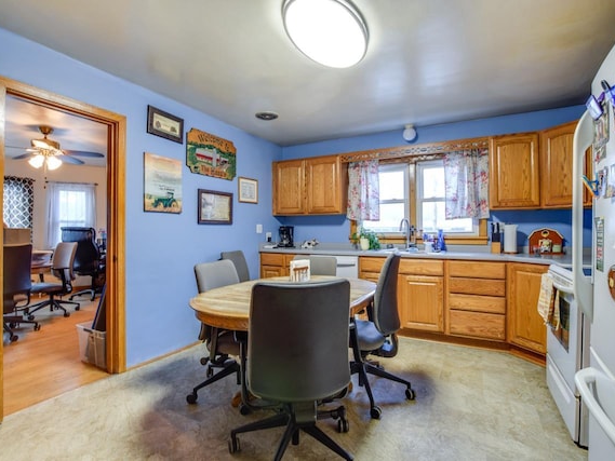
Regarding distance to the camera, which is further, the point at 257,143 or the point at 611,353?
the point at 257,143

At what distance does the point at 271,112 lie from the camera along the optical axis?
3343 millimetres

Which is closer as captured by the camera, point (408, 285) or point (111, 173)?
point (111, 173)

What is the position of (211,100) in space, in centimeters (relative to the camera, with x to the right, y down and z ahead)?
(-91, -123, 302)

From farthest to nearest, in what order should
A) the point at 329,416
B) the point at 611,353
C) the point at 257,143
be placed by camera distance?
the point at 257,143 → the point at 329,416 → the point at 611,353

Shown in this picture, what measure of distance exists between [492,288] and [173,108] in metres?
3.45

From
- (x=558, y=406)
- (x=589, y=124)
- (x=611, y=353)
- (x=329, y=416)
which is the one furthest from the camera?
(x=558, y=406)

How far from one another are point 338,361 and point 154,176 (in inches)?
90.4

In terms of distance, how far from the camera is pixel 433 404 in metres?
2.13

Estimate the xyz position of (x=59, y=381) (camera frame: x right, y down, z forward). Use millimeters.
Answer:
(-1884, 1151, 2395)

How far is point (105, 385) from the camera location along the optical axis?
2341 millimetres

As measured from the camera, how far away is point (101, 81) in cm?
243

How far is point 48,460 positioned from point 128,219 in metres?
1.63

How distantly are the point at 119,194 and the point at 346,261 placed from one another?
7.71ft

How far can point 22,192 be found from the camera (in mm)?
5389

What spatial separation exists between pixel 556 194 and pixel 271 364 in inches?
119

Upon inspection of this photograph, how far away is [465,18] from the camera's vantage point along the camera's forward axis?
187 cm

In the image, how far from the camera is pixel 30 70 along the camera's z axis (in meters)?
2.03

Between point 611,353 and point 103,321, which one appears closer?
point 611,353

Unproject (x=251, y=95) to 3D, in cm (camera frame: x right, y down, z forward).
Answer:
(-51, -122, 290)

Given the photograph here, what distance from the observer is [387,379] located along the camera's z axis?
2.43 m

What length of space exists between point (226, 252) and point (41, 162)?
2.97 metres

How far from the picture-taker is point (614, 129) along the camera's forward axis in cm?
110
